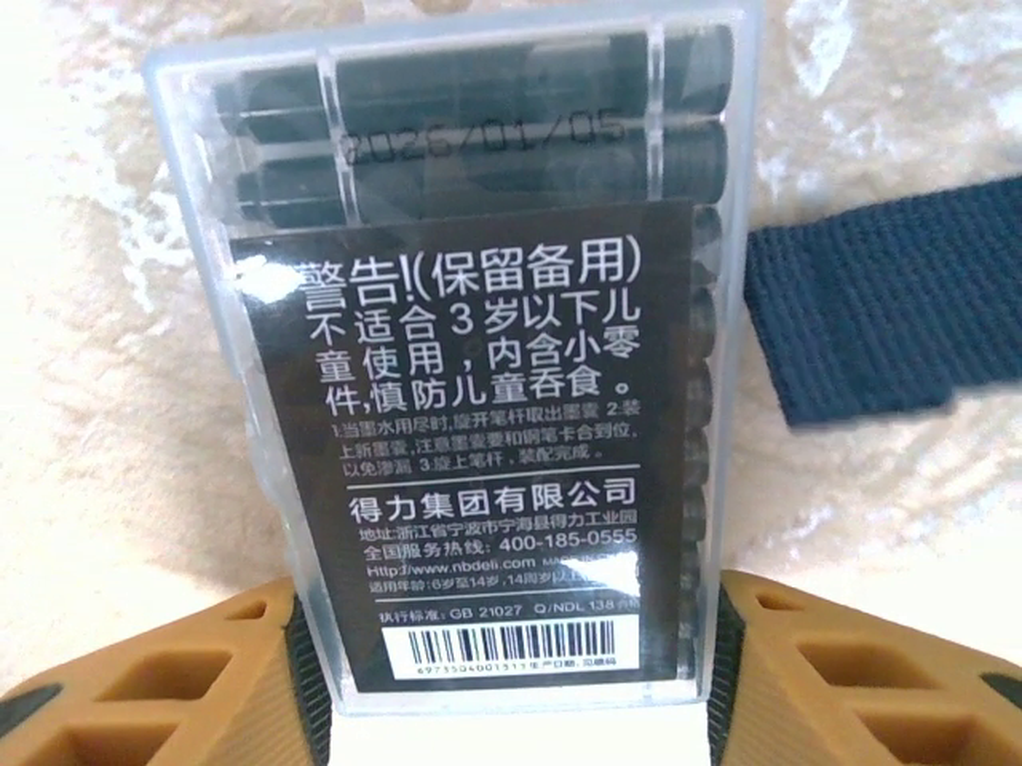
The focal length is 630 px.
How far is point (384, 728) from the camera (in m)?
0.11
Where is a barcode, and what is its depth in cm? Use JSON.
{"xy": [519, 650], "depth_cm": 8.2}
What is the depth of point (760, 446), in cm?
8.7
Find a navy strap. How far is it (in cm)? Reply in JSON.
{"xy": [879, 321], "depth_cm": 7.2}
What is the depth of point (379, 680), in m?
0.08
